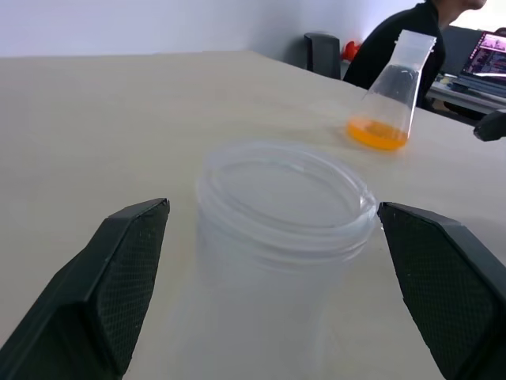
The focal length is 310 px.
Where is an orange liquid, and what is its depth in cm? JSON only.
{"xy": [378, 134], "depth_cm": 43.7}
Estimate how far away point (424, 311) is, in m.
0.075
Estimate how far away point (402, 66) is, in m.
0.390
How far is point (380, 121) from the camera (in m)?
0.429
